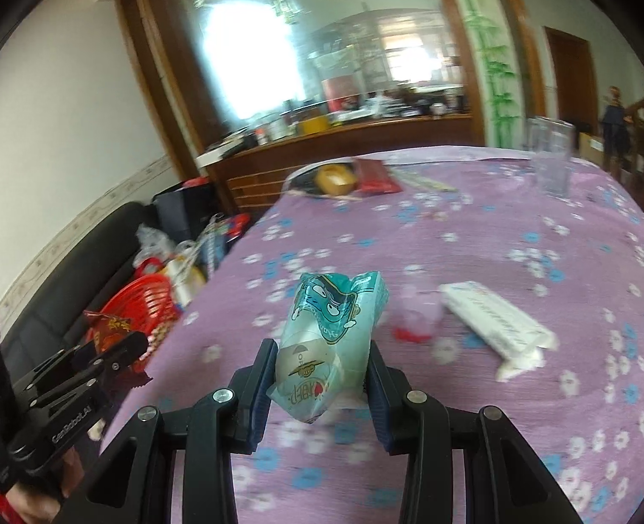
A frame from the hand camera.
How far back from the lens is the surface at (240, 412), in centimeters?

about 6.6 centimeters

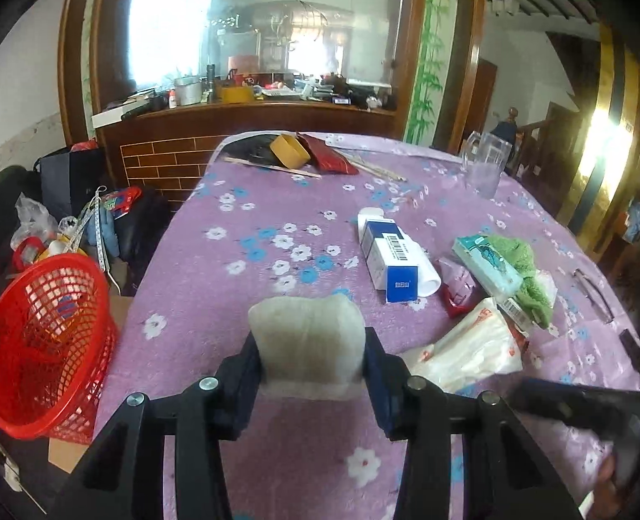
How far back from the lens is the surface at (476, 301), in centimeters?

about 21.8 centimeters

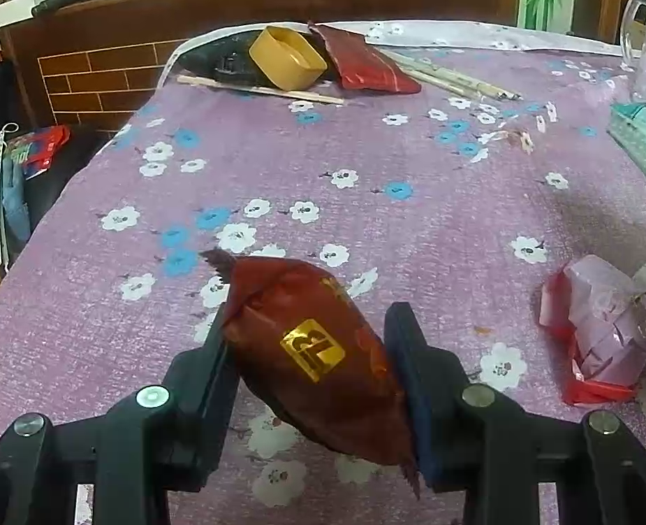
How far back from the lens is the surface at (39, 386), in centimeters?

about 16.3 centimeters

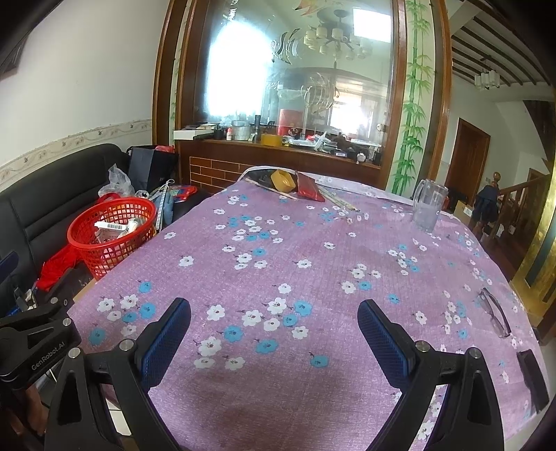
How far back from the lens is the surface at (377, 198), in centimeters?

about 72.0 centimeters

